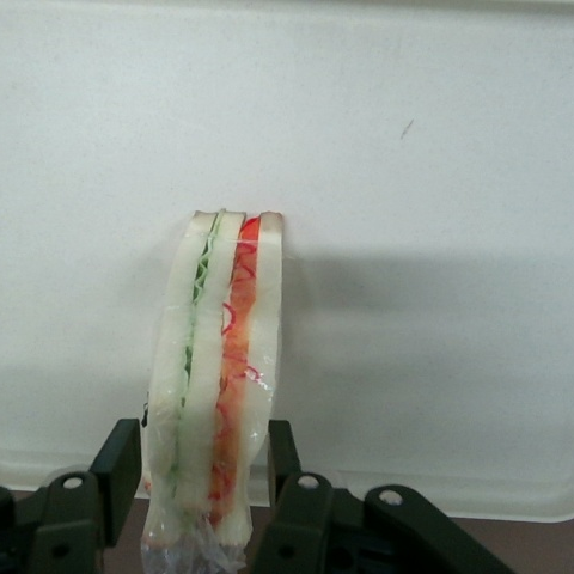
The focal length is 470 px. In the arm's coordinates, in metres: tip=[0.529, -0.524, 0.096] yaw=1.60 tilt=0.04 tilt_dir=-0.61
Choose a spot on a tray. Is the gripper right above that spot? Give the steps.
Tray: pixel (432, 142)
Where the gripper would land: (205, 441)
Offset right in the picture ~ 0.105 m
Offset up in the picture ~ 0.109 m
Picture right, in the arm's axes = (cos(yaw), sin(yaw)) = (cos(1.60), sin(1.60)) = (-0.029, 1.000)
Picture up, in the arm's axes = (-sin(yaw), cos(yaw)) = (-1.000, -0.029)
Move = offset right * picture right + offset up * picture up = 0.105 * (-0.029, 1.000) + 0.109 * (-1.000, -0.029) = (-0.112, 0.102) m
New position = tip + move = (0.529, -0.524) + (-0.112, 0.102) = (0.417, -0.422) m
Distance to move = sqrt((-0.112)**2 + 0.102**2) = 0.151 m
Lined up (within 0.02 m)? 0.151 >= 0.02, so no
